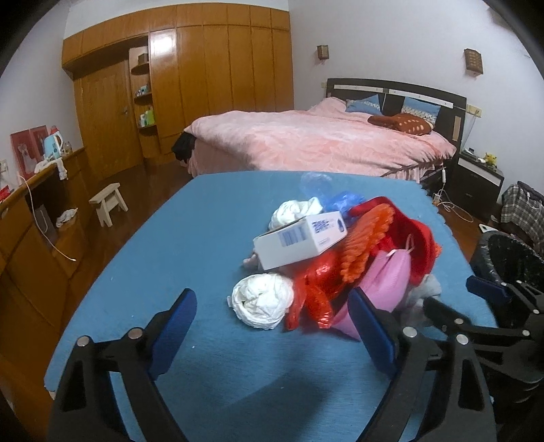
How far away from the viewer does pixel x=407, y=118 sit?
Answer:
126.9 cm.
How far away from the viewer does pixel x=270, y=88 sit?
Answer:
277.5 cm.
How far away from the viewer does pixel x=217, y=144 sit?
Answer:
88.5 cm.
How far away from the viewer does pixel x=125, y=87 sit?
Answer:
197.7 cm.
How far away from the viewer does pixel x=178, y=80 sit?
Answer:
203.6 cm.
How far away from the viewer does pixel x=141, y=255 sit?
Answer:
27.0 cm.
